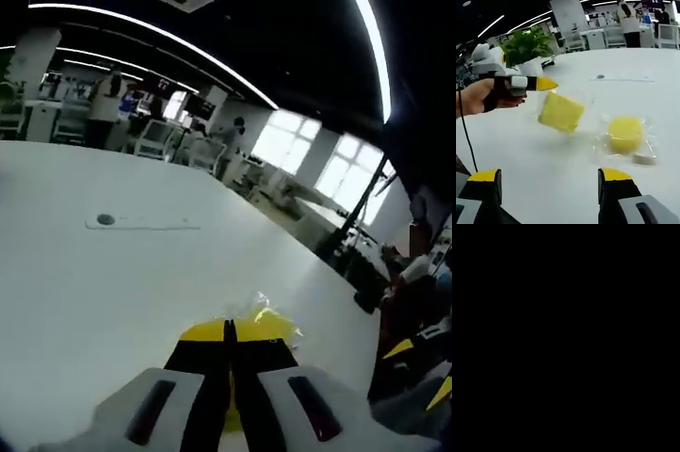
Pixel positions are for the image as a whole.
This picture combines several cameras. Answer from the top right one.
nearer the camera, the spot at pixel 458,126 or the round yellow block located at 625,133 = round yellow block located at 625,133
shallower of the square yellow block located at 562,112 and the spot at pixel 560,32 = square yellow block located at 562,112
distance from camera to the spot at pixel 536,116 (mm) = 461
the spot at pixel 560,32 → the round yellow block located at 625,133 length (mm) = 5657
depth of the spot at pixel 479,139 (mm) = 431
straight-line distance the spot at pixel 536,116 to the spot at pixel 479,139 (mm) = 260
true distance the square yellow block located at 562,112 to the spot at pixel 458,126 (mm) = 725
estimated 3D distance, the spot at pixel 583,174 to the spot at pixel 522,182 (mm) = 139
